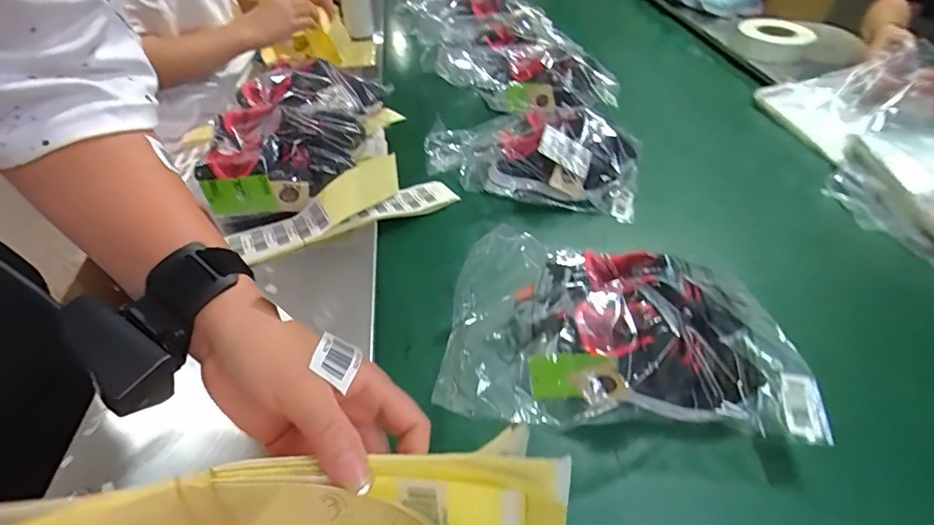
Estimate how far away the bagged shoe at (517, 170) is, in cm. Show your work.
Edges: (424, 139), (636, 183)
Real size across the line of sight ~ 33.1 cm
Size in pixels = sqrt((636 - 424)**2 + (183 - 139)**2) = 217 px
Focal length ~ 460 px
Distance from the camera = focal length * real size / size in pixels = 460 * 33.1 / 217 = 70.2 cm
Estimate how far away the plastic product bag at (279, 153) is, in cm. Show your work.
Edges: (212, 216), (374, 82)
Real size across the line of sight ~ 30.2 cm
Size in pixels = sqrt((374 - 212)**2 + (216 - 82)**2) = 210 px
Distance from the camera = focal length * real size / size in pixels = 460 * 30.2 / 210 = 66.2 cm
